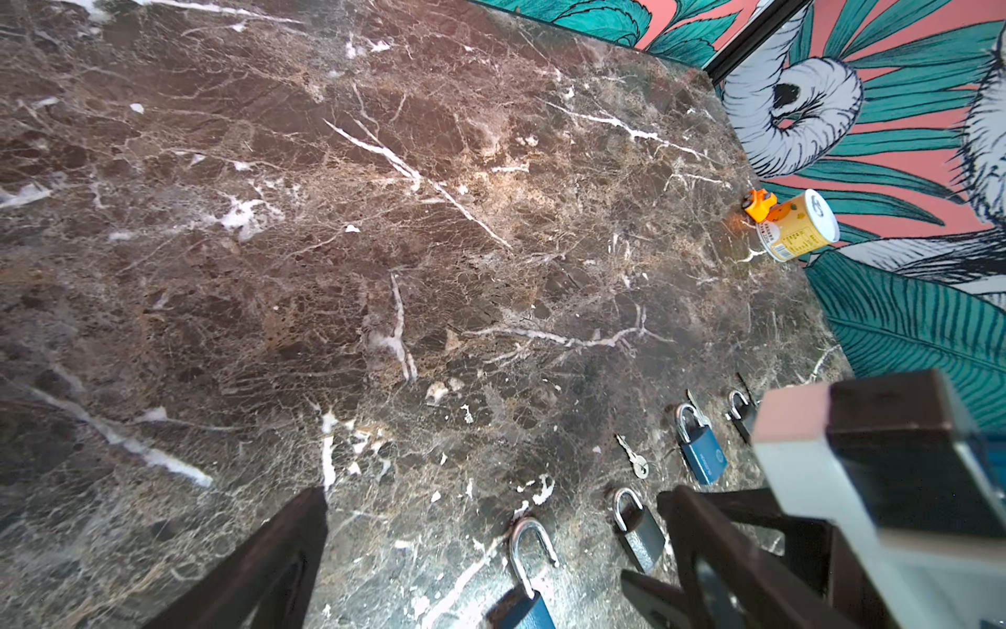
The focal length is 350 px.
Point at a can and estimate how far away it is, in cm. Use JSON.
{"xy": [798, 228], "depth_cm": 47.2}
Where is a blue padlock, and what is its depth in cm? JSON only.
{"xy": [700, 446], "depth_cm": 31.1}
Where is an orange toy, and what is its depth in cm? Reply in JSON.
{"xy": [763, 199], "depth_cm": 50.2}
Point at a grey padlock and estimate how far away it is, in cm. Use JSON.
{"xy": [644, 540], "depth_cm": 26.0}
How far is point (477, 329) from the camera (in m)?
0.27
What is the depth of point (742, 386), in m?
0.39
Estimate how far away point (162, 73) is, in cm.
22.7
